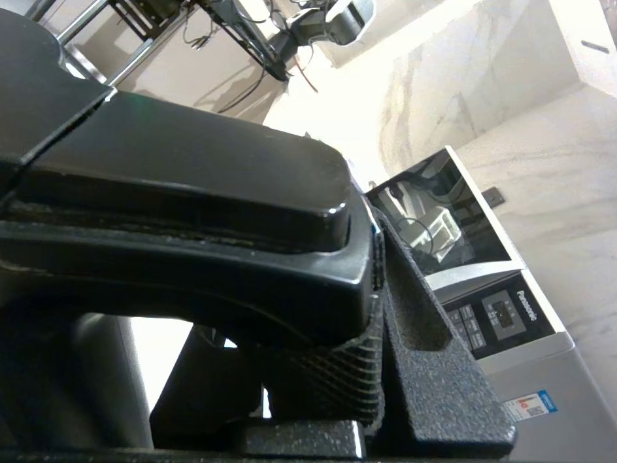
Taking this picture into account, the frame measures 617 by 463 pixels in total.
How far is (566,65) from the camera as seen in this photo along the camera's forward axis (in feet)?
3.984

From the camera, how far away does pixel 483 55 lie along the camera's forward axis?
4.004 feet

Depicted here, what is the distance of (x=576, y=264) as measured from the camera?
850 mm

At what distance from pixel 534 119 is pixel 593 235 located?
502 mm

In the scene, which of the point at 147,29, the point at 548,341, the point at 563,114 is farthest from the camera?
the point at 563,114

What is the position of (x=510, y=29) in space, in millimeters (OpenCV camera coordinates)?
(550, -551, 1179)

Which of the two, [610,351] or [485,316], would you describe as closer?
[485,316]

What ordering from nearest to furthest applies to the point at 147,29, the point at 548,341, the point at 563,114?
the point at 548,341 → the point at 147,29 → the point at 563,114

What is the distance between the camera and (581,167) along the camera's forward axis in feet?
3.308

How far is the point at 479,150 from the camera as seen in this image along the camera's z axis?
1.319 meters

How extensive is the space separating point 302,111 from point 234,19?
0.962 feet

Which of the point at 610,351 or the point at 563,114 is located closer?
the point at 610,351

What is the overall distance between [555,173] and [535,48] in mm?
399

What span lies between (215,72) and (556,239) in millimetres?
1024

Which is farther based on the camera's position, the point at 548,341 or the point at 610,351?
the point at 610,351

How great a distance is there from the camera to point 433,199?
2.339 feet

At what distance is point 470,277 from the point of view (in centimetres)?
51.2

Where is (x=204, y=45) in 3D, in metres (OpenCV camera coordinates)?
(-0.312, -0.558, 1.238)

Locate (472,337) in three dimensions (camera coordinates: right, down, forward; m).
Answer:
(0.183, 0.119, 0.481)

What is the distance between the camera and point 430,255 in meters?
0.623

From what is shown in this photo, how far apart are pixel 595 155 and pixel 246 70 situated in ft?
3.081

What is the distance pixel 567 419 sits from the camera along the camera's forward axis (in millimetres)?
543

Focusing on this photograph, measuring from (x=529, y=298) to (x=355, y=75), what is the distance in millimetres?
1084
